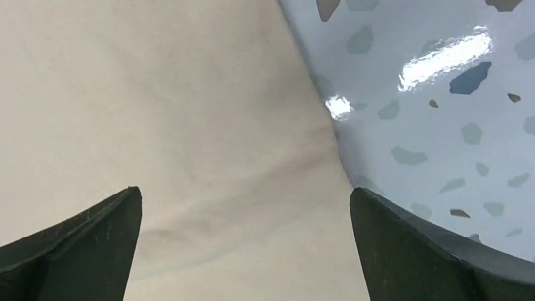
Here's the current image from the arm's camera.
In the left-right direction, the cloth @ (114, 51) is displaced from the claw by 2.8 in to the left.
Depth-wise, along the approach, the cloth @ (114, 51) lies in front of the fingers by 3.6 in.
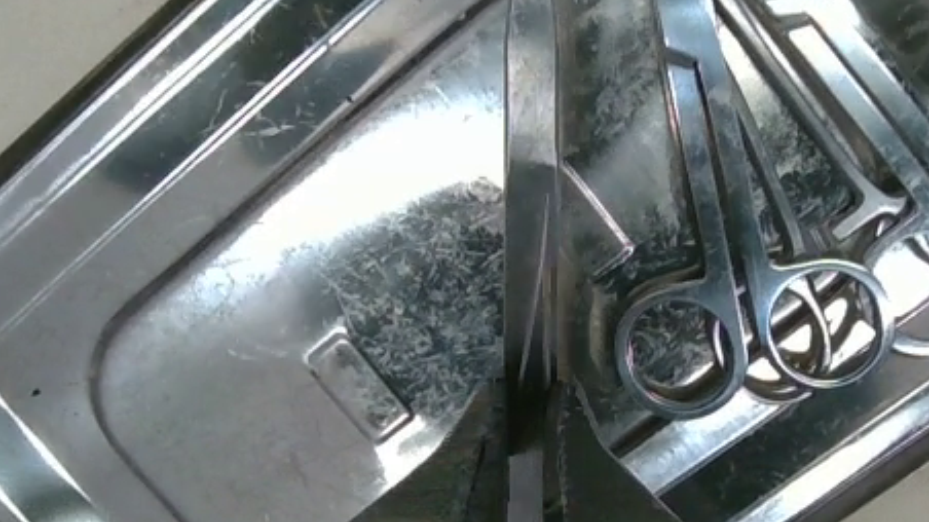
In the left-right direction, the small shiny rectangular steel tray @ (204, 313) is displaced from the claw by 2.9 in to the left.
Depth-wise, along the approach, the small shiny rectangular steel tray @ (204, 313) lies in front of the fingers by 1.0 in.
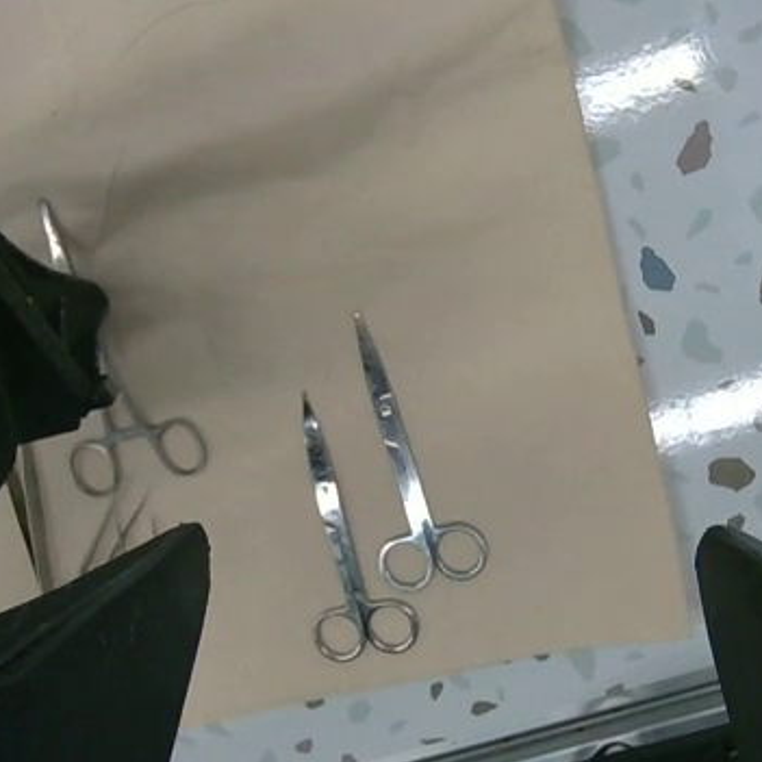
In the left-right direction, the thin silver instrument @ (426, 539) is displaced from the claw by 0.6 in to the left.
Depth-wise, along the approach, the thin silver instrument @ (426, 539) lies in front of the fingers by 5.8 in.
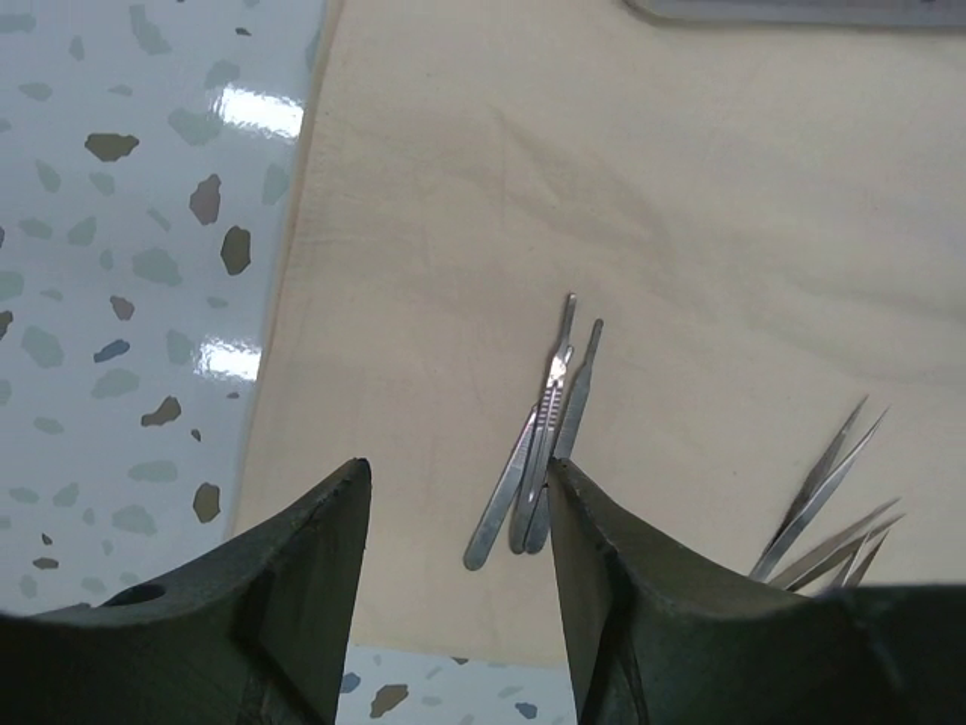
In the left-right direction, the cloth @ (740, 192) is displaced from the claw by 5.0 in to the right.
Depth-wise, along the approach, the cloth @ (740, 192) lies in front of the fingers by 6.4 in.
